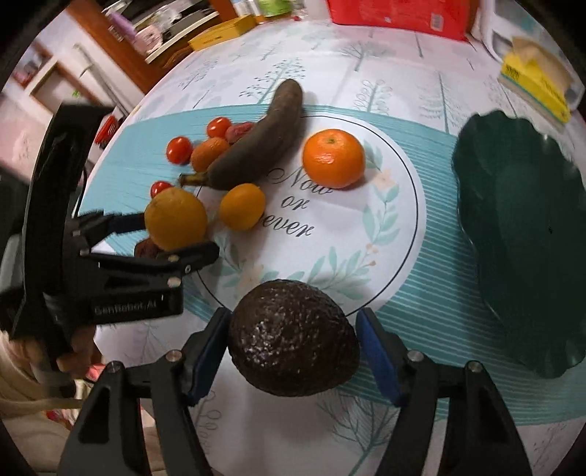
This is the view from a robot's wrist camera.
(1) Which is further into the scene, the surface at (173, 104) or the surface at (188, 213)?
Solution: The surface at (173, 104)
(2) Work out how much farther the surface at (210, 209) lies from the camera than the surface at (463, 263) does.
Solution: 2.6 inches
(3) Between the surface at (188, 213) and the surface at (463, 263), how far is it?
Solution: 7.7 inches
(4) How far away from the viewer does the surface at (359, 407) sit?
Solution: 4.5 inches
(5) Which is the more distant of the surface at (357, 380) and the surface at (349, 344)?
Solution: The surface at (357, 380)
